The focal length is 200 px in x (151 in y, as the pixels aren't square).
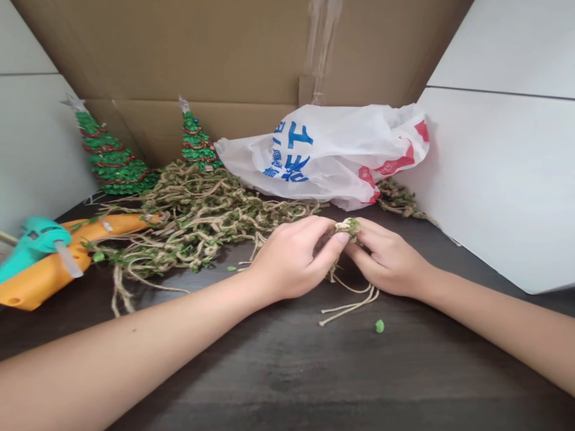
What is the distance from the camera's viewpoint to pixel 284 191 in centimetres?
35.6

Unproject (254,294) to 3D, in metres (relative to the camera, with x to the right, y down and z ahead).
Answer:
(-0.030, 0.096, 0.183)

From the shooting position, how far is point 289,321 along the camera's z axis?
0.204m

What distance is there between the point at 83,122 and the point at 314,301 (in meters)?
0.481

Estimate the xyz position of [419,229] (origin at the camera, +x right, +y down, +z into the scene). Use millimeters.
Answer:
(224, 31, 344)

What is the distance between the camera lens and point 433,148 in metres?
0.330

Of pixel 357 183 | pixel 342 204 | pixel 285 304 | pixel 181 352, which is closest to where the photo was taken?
pixel 181 352

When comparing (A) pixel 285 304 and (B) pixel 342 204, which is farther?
(B) pixel 342 204

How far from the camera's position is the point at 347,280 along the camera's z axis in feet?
0.814

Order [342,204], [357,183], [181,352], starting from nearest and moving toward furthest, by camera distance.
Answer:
[181,352]
[357,183]
[342,204]

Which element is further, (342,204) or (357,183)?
(342,204)

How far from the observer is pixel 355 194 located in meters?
0.328

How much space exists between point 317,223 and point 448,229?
0.893 ft

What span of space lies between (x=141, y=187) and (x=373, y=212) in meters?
0.457

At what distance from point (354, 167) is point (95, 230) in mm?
400

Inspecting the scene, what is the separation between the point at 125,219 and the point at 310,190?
11.51 inches

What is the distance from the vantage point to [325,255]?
0.199m

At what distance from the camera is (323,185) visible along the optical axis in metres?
0.339

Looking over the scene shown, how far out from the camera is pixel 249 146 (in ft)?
0.928

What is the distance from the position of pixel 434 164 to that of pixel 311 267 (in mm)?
317

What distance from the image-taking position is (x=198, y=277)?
24.3cm

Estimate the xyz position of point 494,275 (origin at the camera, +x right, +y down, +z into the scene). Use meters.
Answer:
(0.272, 0.105, 0.269)
